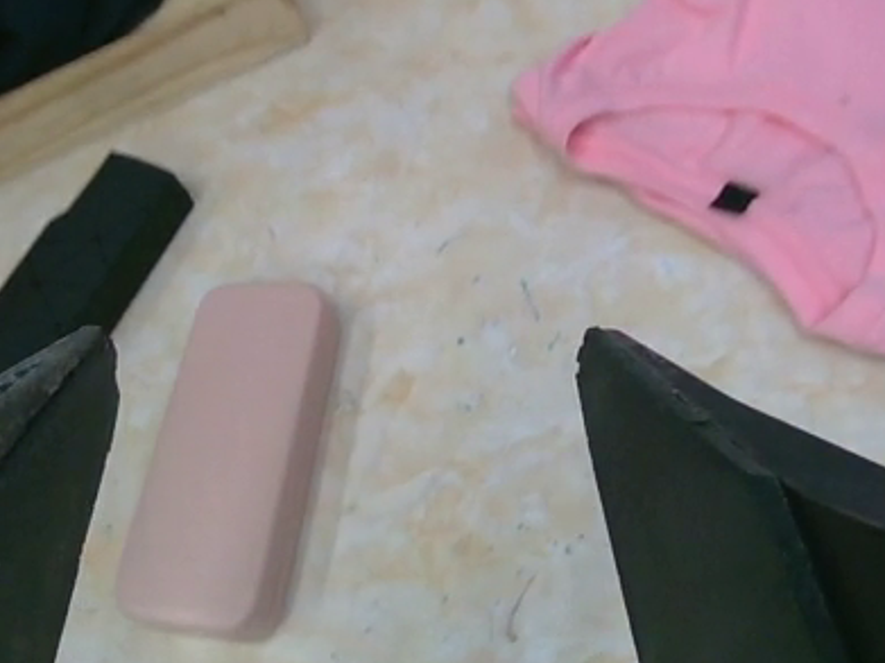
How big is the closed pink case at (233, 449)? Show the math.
Real size ≈ 16.0 cm
Opposite edges: (192, 632), (272, 281)
Size in pixels = √((272 − 192)² + (632 − 281)²) = 360 px
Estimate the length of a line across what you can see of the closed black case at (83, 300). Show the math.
Real size ≈ 6.1 cm
Opposite edges: (25, 257), (116, 324)
Size in pixels = √((116 − 25)² + (324 − 257)²) = 113 px
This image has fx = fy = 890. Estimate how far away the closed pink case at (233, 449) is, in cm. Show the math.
Depth = focal length × real size / size in pixels = 890 × 16.0 / 360 = 39.6 cm
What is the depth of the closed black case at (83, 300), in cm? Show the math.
Depth = focal length × real size / size in pixels = 890 × 6.1 / 113 = 48.0 cm
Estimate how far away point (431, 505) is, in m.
0.386
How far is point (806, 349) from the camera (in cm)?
38.1
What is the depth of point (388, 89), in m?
0.542
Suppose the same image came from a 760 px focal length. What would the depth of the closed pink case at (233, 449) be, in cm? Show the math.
Depth = focal length × real size / size in pixels = 760 × 16.0 / 360 = 33.8 cm
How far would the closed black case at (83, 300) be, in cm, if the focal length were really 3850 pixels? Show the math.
Depth = focal length × real size / size in pixels = 3850 × 6.1 / 113 = 207.8 cm
